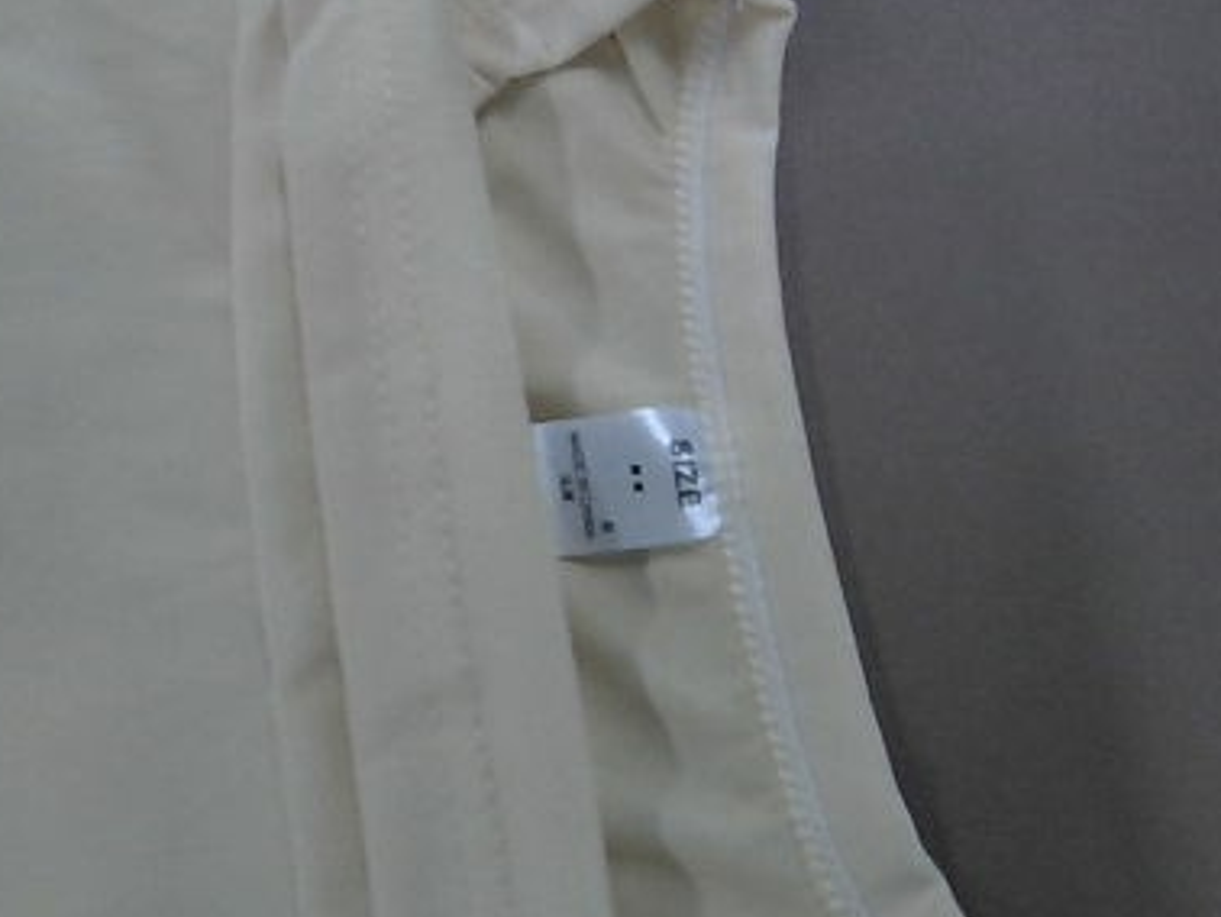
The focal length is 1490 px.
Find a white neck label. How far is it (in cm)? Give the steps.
Position in the image: (634, 495)
Edge pixels: (551, 493), (705, 472)
Size in the image = √((705 − 551)² + (493 − 472)²) = 155 px
Actual size ≈ 2.3 cm
Distance from the camera = focal length × actual size ÷ size in the image = 1490 × 2.3 ÷ 155 = 22.1 cm
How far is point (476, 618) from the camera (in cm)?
21.9
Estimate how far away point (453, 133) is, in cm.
23.5
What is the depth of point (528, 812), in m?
0.214
